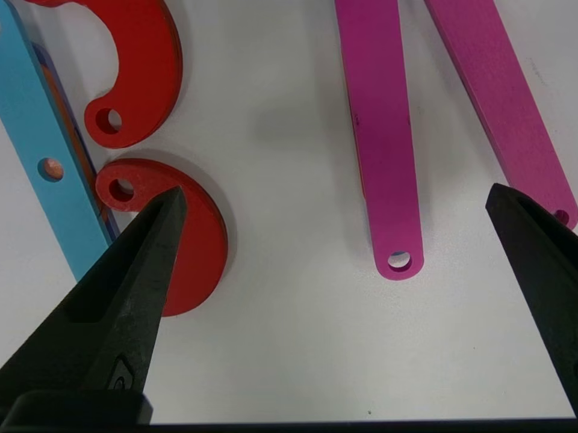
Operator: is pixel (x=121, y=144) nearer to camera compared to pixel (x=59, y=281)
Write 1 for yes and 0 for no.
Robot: 1
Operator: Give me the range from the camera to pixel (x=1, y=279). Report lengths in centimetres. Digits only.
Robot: 19
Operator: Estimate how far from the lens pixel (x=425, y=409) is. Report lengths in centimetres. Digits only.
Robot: 20
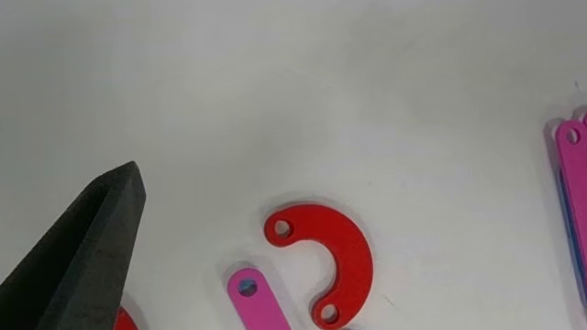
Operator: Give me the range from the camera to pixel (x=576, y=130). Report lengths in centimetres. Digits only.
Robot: 33
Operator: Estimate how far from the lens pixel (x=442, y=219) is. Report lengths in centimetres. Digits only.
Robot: 32
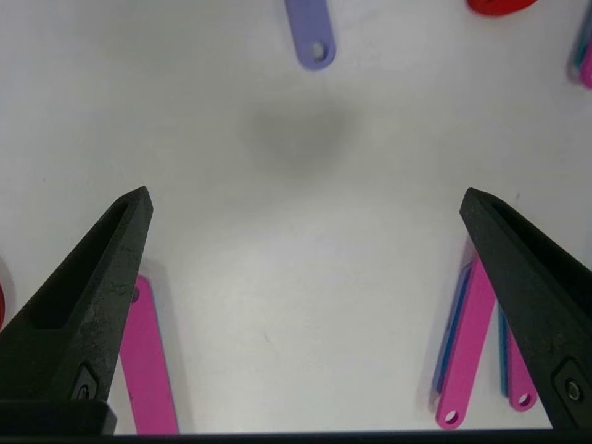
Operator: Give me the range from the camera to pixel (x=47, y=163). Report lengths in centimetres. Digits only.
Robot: 17
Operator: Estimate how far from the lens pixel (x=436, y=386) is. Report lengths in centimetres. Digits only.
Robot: 26
